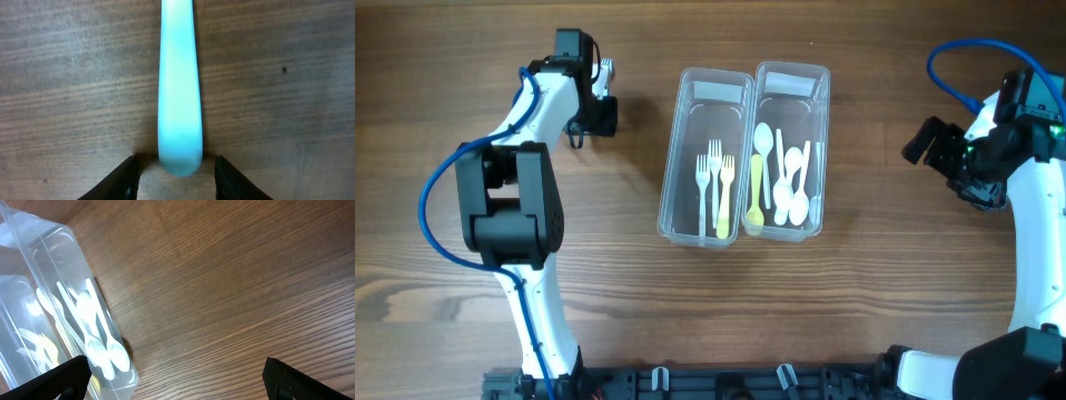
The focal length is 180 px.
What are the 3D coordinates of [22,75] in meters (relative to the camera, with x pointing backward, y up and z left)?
(-0.090, 0.012, 0.078)

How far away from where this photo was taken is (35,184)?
104mm

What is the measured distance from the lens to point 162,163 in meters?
0.094

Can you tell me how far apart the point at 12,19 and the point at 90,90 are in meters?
0.047

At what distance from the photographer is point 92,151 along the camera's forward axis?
0.099 metres

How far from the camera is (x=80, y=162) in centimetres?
10.0

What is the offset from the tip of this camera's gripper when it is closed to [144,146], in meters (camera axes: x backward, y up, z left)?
(-0.002, 0.009, 0.017)

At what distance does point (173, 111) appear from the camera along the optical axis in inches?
3.38

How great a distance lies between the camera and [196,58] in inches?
3.38

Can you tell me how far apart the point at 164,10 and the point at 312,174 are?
0.117 metres

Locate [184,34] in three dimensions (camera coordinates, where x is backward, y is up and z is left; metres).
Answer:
(-0.080, 0.029, -0.003)

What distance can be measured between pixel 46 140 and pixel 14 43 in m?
0.051

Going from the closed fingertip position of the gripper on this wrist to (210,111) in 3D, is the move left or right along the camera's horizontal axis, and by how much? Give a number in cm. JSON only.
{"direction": "right", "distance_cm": 1.8}

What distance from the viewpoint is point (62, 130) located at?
0.315ft

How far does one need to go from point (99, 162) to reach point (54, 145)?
0.026 m

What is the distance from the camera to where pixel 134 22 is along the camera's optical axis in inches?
3.28

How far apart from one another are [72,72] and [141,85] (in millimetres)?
35

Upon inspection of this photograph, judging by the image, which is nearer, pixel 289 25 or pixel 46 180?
pixel 289 25

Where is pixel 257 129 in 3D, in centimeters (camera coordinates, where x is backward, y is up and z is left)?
(-9.4, -1.5, -4.2)

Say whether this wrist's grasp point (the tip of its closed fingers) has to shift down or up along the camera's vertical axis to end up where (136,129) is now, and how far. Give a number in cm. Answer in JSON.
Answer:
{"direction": "up", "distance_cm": 1.9}

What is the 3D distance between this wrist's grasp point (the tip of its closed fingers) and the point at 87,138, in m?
0.050

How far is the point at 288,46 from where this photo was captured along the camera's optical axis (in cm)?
8.5
